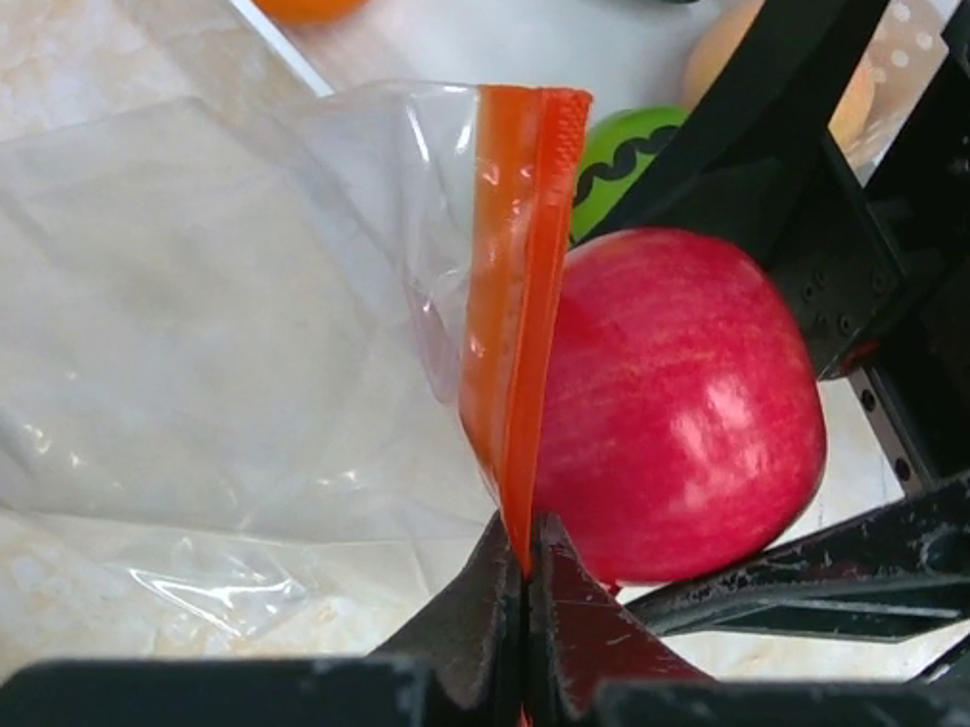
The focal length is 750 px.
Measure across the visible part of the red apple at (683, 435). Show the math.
True span ~ 7.0 cm
Opposite edges: (668, 580), (705, 237)
Apparent span = sqrt((705 - 668)**2 + (580 - 237)**2) = 345 px
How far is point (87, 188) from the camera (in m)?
0.35
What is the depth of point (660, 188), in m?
0.18
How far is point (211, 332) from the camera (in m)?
0.35
